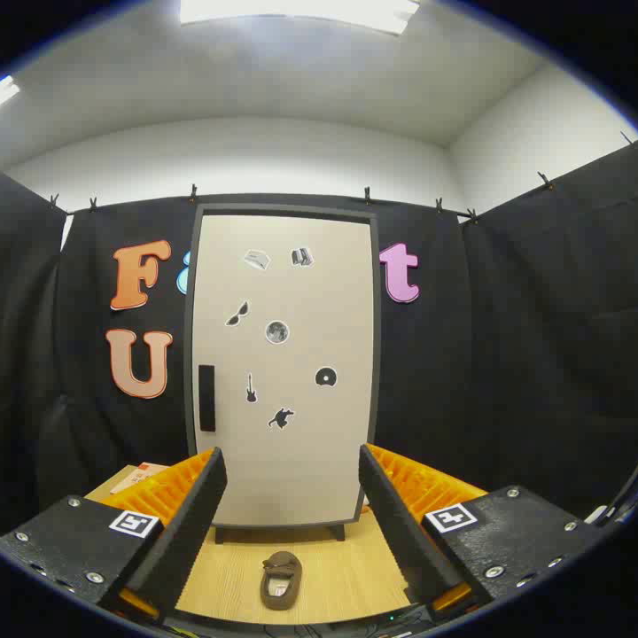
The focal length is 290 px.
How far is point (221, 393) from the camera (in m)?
0.527
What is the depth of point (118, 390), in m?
1.056
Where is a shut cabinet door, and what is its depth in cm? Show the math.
Pixel: (284, 354)
Opposite edges: (213, 370), (374, 370)
Span in pixels = 374 − 213 = 161 px
Actual span ≈ 31.1 cm
Distance = focal length × actual span ÷ span in pixels = 290 × 31.1 ÷ 161 = 56.0 cm
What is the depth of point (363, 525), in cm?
59.4
